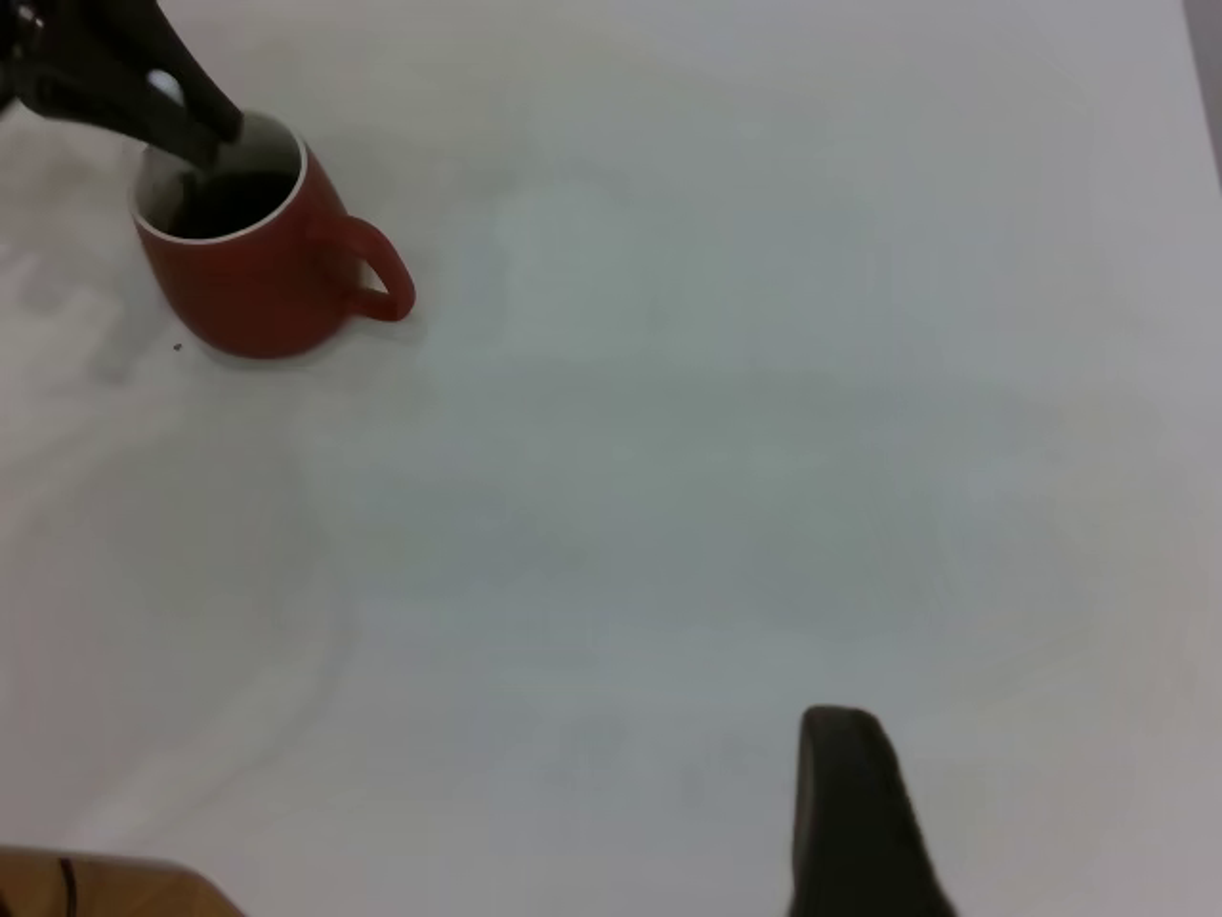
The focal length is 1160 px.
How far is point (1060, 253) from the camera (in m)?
0.587
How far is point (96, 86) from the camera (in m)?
0.461
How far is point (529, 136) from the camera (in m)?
0.648
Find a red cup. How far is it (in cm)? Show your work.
Pixel: (264, 291)
Edges: (157, 276), (344, 209)
Size in pixels = sqrt((344 - 157)^2 + (276 - 209)^2) = 199 px
Real size: about 9.1 cm
Distance = focal length * real size / size in pixels = 1160 * 9.1 / 199 = 53.0 cm
